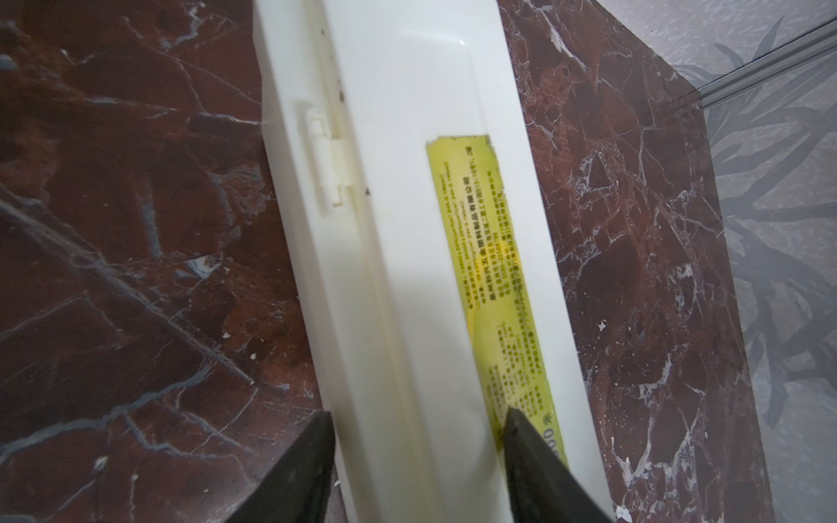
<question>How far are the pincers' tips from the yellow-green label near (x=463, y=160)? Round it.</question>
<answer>The gap between the jaw tips and the yellow-green label is about 8 cm.</answer>
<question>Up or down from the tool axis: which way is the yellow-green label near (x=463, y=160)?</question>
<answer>In the gripper frame, pointing straight at the yellow-green label near (x=463, y=160) requires the gripper to move up.</answer>
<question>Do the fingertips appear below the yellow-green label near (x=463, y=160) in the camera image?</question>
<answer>Yes.</answer>
